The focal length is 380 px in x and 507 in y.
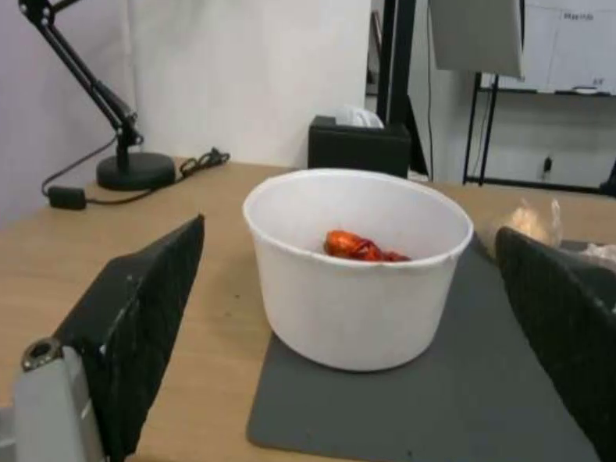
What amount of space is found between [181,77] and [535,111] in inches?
111.15

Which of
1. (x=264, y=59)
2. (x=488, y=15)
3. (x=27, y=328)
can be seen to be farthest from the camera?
(x=488, y=15)

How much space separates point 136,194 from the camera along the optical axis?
690mm

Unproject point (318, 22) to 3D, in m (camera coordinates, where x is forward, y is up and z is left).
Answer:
(0.809, 0.333, -0.022)

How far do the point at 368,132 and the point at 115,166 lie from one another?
487 millimetres

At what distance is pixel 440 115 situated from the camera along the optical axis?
2923mm

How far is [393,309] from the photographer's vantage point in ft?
1.019

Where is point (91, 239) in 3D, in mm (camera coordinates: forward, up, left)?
(540, -10, 305)

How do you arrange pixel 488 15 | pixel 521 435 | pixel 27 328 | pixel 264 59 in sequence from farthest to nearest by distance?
pixel 488 15 → pixel 264 59 → pixel 27 328 → pixel 521 435

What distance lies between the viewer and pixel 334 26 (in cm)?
80.6

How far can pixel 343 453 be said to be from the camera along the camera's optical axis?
0.278m

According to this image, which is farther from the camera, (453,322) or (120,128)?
(120,128)

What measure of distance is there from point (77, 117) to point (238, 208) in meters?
0.509

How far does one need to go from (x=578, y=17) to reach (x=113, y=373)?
10.611 ft

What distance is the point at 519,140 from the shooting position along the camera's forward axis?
288.1cm

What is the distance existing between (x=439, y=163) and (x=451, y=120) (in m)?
0.265

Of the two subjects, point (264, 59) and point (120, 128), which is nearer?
point (120, 128)

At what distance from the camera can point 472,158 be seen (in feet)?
9.706

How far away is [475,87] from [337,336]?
2.765 meters

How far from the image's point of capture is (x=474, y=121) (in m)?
2.878

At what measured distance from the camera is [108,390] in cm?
7.6

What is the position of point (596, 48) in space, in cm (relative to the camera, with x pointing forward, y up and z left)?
(252.2, 93.4, -197.2)
